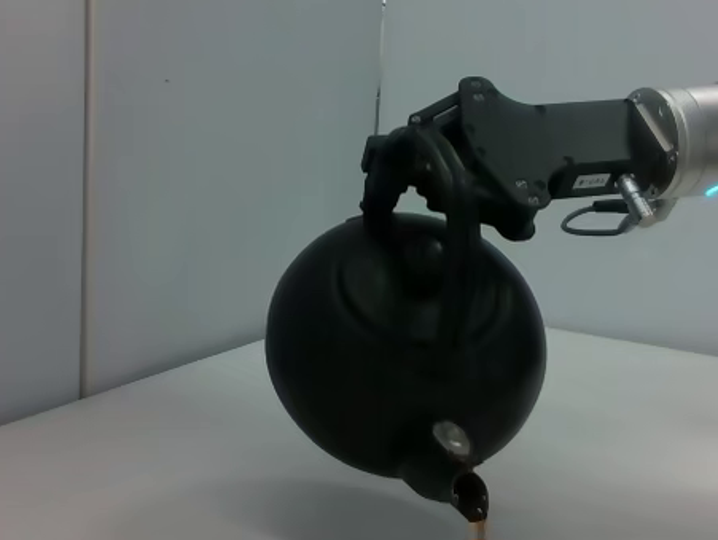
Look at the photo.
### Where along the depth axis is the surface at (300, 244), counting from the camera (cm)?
87.1cm

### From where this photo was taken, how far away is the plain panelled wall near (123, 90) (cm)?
63.4cm

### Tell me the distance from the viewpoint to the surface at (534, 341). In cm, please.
41.9cm

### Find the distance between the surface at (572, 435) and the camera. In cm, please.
62.6cm

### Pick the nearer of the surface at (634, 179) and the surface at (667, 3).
The surface at (634, 179)

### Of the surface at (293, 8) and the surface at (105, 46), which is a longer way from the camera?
The surface at (293, 8)

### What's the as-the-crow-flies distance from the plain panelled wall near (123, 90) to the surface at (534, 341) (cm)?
34.9cm

